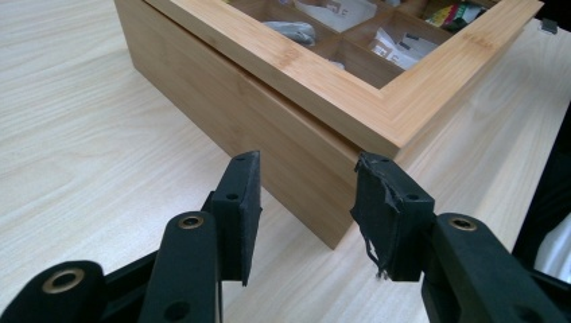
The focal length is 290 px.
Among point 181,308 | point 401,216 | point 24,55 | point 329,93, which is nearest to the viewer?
point 181,308

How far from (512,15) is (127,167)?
0.281 meters

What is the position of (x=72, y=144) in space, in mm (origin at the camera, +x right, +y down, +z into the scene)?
(-147, -12, 199)

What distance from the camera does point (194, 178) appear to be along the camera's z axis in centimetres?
19.5

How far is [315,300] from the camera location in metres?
0.156

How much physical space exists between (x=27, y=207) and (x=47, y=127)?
0.218 feet

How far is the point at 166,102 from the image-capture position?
9.29 inches

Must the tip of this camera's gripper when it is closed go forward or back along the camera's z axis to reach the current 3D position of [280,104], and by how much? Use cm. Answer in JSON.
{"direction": "forward", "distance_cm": 2.7}

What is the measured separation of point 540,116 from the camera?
29.0cm

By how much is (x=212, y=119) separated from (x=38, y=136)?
4.75 inches

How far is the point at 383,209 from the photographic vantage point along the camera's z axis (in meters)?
0.080

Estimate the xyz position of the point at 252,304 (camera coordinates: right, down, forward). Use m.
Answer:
(-0.017, 0.074, 0.151)

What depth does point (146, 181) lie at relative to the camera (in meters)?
0.189

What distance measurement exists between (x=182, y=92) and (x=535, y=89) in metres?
0.370

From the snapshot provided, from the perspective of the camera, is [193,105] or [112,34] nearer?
[193,105]

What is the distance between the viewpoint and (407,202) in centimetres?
7.1

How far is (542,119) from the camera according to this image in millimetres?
287

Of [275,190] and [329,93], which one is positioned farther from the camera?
[275,190]

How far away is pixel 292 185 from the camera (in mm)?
169

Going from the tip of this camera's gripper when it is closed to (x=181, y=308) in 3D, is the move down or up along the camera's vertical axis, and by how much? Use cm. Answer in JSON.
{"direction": "down", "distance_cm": 1.8}

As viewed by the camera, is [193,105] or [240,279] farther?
[193,105]

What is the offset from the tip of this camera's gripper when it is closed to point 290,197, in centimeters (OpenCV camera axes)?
(-0.7, 1.4, 6.5)

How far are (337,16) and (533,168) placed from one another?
204mm

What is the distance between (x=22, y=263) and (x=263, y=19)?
0.212 meters

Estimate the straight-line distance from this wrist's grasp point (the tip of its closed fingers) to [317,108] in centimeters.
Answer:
3.3

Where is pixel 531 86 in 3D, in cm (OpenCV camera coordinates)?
(27.4, -8.4, 32.4)

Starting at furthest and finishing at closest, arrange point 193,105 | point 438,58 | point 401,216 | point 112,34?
1. point 112,34
2. point 193,105
3. point 438,58
4. point 401,216
